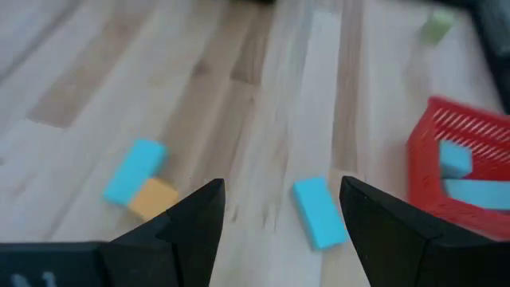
Q1. What horizontal direction, left or right, takes the light-blue cube at x=456, y=160 to the light-blue block at x=324, y=227 in this picture?
A1. Left.

Q2. Compared with the light-blue block at x=324, y=227, is the orange block at x=156, y=198 on the right or the left in the picture?
A2. Left.

Q3. Toward the light-blue block at x=324, y=227 in the image: is the light-blue cube at x=456, y=160 moved up or down?
A3. Down.

